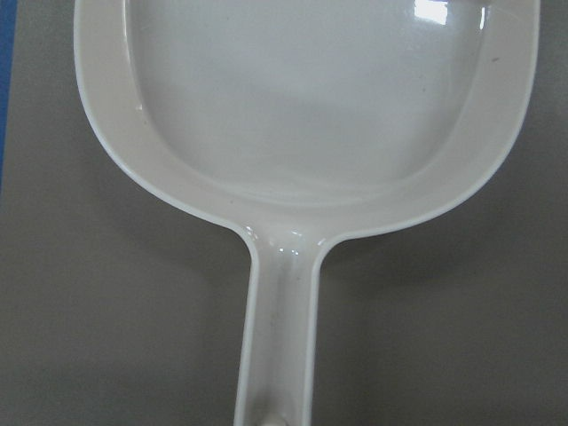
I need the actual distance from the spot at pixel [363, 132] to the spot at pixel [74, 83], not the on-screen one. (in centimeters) 17.0
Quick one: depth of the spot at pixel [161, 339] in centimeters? 24.9
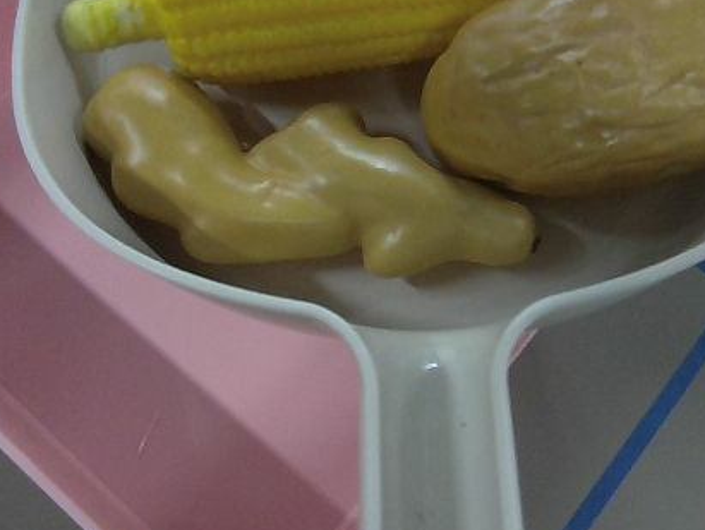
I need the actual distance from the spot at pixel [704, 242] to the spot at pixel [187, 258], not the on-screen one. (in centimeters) 12.8
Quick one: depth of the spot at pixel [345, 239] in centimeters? 20.6
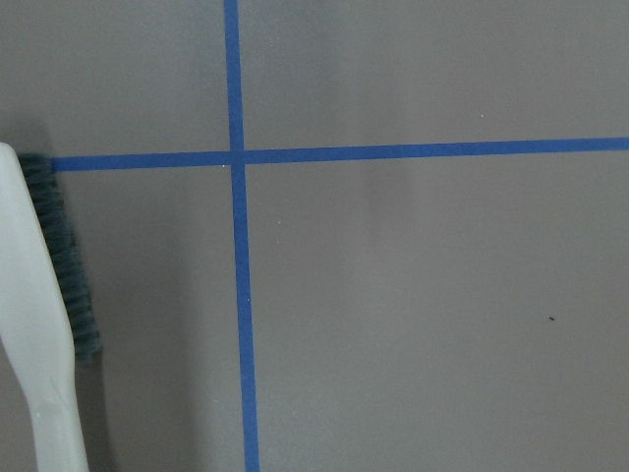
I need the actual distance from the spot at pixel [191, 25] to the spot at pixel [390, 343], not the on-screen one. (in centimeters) 27.3
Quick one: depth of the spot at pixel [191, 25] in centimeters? 32.7
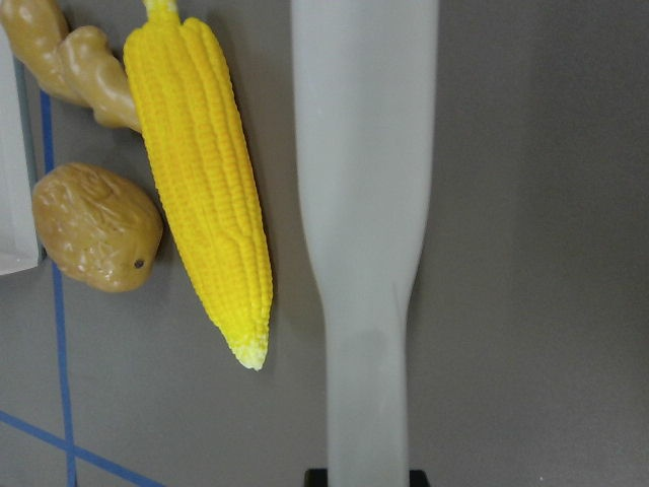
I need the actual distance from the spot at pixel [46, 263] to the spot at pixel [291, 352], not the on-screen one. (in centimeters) 21.9
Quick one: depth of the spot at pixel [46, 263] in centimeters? 36.1
